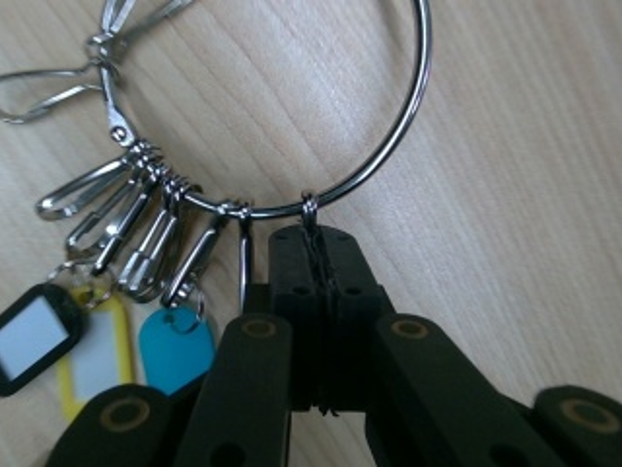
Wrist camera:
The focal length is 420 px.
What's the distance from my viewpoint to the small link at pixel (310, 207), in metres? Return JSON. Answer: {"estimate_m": 0.122}
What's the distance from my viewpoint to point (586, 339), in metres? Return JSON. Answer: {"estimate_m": 0.133}
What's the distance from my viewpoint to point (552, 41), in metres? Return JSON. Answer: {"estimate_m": 0.121}
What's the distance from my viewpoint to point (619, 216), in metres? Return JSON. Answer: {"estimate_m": 0.129}
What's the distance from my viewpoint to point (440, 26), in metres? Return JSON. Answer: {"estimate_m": 0.119}
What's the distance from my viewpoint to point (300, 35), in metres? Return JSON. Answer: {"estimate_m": 0.117}
